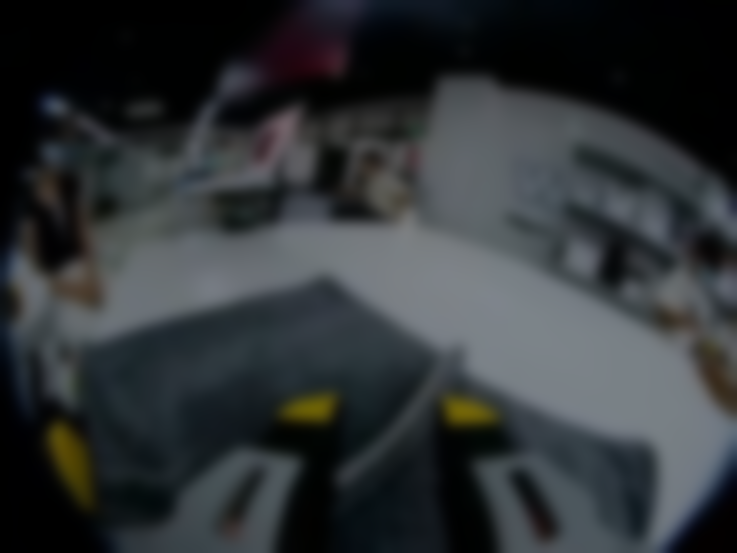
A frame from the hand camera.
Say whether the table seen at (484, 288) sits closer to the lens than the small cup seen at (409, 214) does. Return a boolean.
True

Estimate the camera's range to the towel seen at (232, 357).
Approximately 16.7 cm.

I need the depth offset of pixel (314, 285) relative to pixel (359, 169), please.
I'd say -187.9 cm.

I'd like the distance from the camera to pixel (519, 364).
Maybe 24.6 cm.

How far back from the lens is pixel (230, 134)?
I'd say 408.6 cm.

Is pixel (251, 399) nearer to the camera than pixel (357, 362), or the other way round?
pixel (251, 399)

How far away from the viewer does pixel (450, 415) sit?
The depth is 8.5 cm.

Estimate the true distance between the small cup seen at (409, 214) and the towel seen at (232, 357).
Estimated: 91.2 cm.

